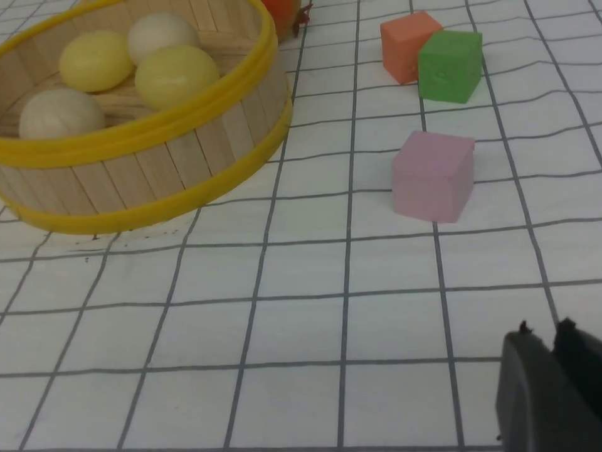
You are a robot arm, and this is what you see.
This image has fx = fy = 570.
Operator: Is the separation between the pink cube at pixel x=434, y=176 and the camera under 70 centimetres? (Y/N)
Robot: Y
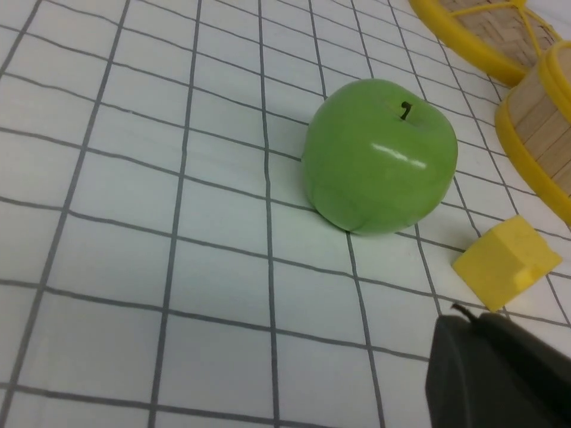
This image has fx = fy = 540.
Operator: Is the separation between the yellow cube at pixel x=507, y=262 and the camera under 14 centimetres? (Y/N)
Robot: N
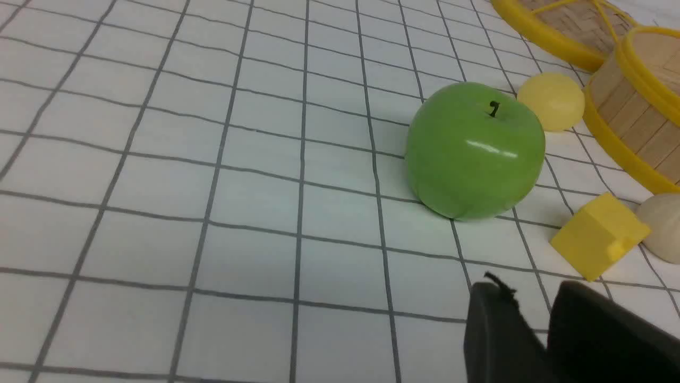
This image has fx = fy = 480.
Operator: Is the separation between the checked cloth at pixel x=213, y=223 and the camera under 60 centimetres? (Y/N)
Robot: Y
